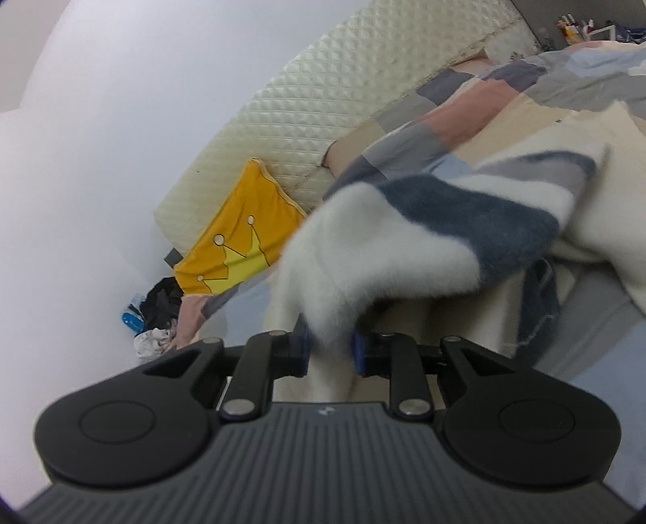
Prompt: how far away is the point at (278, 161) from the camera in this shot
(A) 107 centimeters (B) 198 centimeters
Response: A

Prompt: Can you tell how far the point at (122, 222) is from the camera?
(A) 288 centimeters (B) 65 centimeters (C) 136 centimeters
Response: C

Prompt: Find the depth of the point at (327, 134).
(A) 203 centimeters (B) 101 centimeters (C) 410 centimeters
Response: B

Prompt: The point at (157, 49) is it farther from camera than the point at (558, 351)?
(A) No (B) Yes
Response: B

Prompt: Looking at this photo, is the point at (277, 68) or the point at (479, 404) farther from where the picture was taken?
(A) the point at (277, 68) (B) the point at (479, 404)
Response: A

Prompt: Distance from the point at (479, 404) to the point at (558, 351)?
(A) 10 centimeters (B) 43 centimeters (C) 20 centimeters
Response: C

